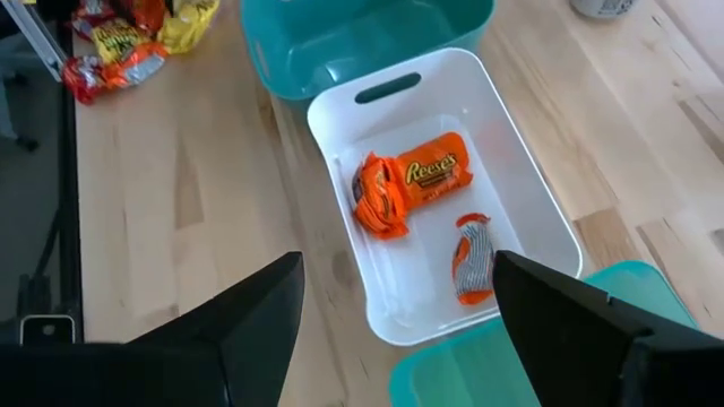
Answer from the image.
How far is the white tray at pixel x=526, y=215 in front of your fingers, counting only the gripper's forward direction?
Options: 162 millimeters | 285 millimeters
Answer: 162 millimeters
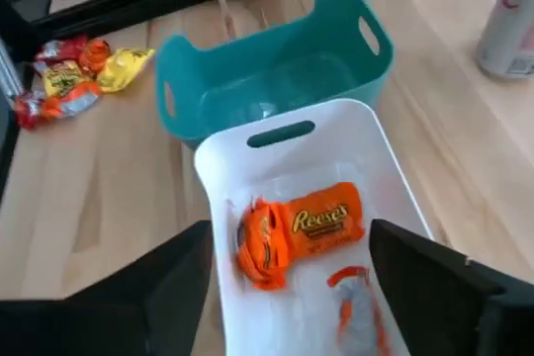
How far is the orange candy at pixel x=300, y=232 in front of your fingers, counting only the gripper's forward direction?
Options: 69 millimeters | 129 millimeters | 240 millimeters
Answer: 129 millimeters
